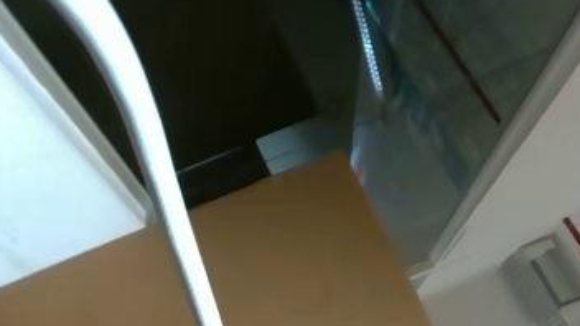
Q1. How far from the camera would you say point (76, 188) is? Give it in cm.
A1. 81.9 cm

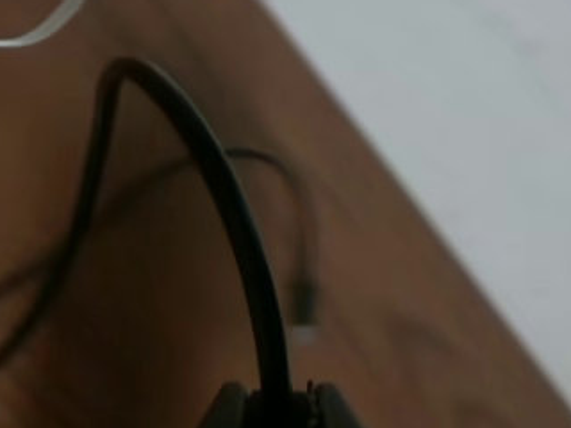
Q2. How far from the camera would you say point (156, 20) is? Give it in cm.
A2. 37.7 cm

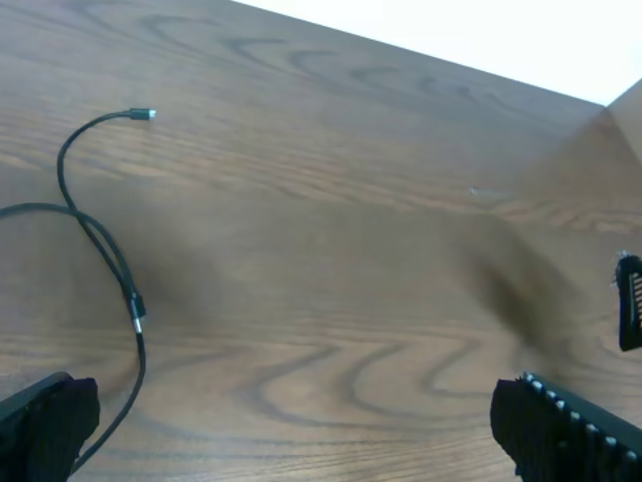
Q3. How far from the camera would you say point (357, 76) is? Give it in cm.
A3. 68.8 cm

